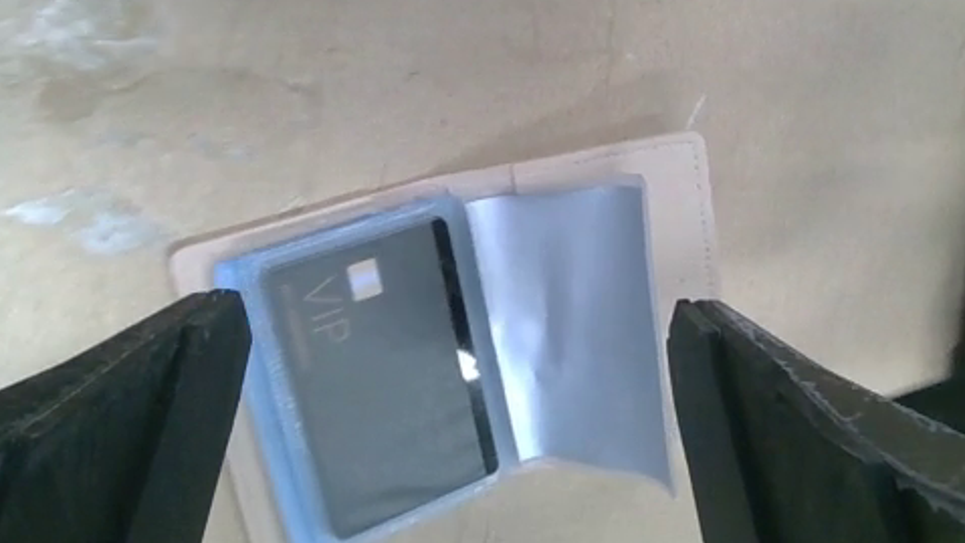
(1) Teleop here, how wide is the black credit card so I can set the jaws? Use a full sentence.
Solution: For the black credit card, the width is 5.5 cm.
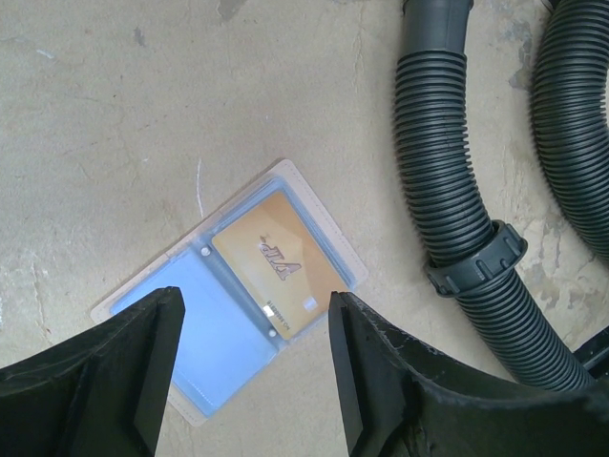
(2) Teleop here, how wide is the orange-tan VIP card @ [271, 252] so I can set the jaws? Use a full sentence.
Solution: For the orange-tan VIP card @ [271, 252], the width is 5.5 cm.
